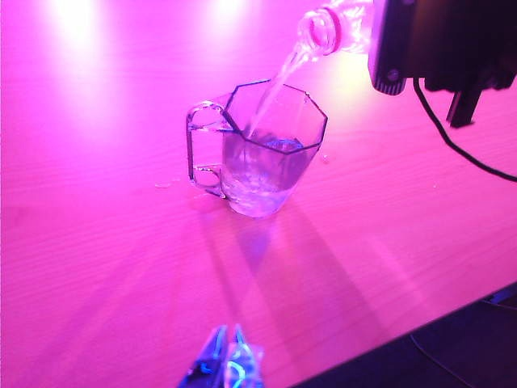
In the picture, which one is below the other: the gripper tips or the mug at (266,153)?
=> The gripper tips.
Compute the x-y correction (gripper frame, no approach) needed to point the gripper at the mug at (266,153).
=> Right 0.3 in, then down 1.0 in.
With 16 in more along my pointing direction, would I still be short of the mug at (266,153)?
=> Nope.
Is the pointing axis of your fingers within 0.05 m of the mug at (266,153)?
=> Yep.
